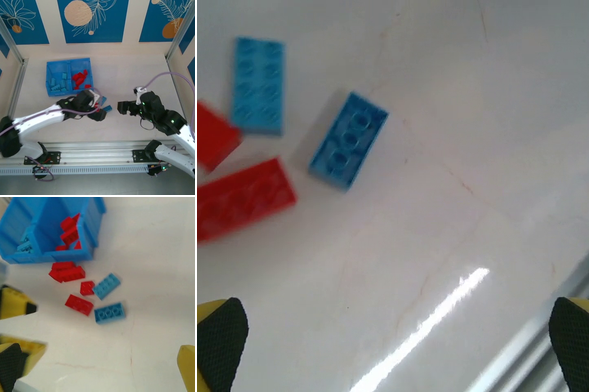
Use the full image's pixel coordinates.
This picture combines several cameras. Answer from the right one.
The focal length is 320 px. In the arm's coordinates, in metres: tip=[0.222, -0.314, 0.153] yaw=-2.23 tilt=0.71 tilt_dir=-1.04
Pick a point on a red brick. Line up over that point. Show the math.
Red brick: pixel (234, 198)
Going straight down, the gripper lands at: (336, 284)
Error right in the image ≈ -0.067 m
Error up in the image ≈ 0.054 m
Image right, in the arm's axes = (cos(yaw), sin(yaw)) = (cos(-2.23), sin(-2.23)) = (-0.612, -0.790)
Image up, in the arm's axes = (-sin(yaw), cos(yaw)) = (0.790, -0.612)
Move = error right × image right + error up × image up = -0.067 × (-0.612, -0.790) + 0.054 × (0.790, -0.612) = (0.084, 0.020) m
Goal = tip + move = (0.222, -0.314) + (0.084, 0.020) = (0.306, -0.294) m
Distance to move = √(0.084² + 0.020²) = 0.086 m
Lined up before moving (within 0.02 m)? 0.086 ≥ 0.02, so no
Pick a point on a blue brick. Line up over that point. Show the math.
Blue brick: pixel (348, 139)
Going straight down, the gripper lands at: (336, 284)
Error right in the image ≈ 0.003 m
Error up in the image ≈ 0.101 m
Image right, in the arm's axes = (cos(yaw), sin(yaw)) = (cos(-2.23), sin(-2.23)) = (-0.612, -0.790)
Image up, in the arm's axes = (-sin(yaw), cos(yaw)) = (0.790, -0.612)
Move = error right × image right + error up × image up = 0.003 × (-0.612, -0.790) + 0.101 × (0.790, -0.612) = (0.078, -0.064) m
Goal = tip + move = (0.222, -0.314) + (0.078, -0.064) = (0.300, -0.378) m
Distance to move = √(0.078² + (-0.064)²) = 0.101 m
Lined up before moving (within 0.02 m)? 0.101 ≥ 0.02, so no
